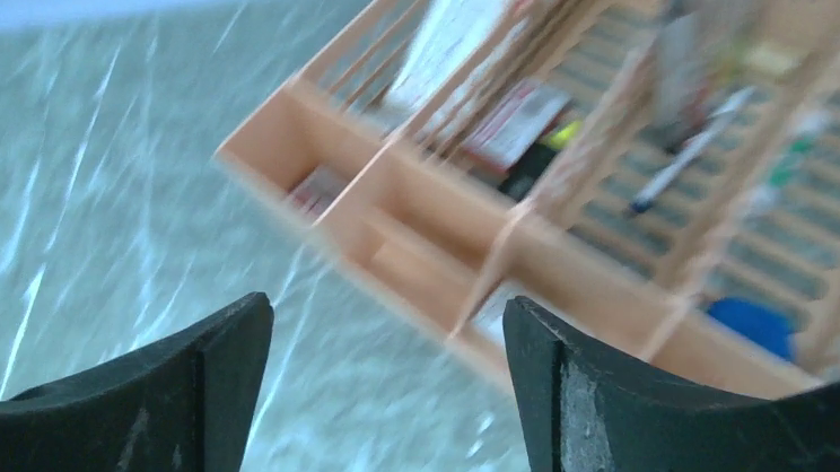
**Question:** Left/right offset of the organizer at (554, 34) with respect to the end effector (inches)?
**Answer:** right: 4.5

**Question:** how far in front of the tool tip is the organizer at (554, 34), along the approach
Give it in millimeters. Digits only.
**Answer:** 271

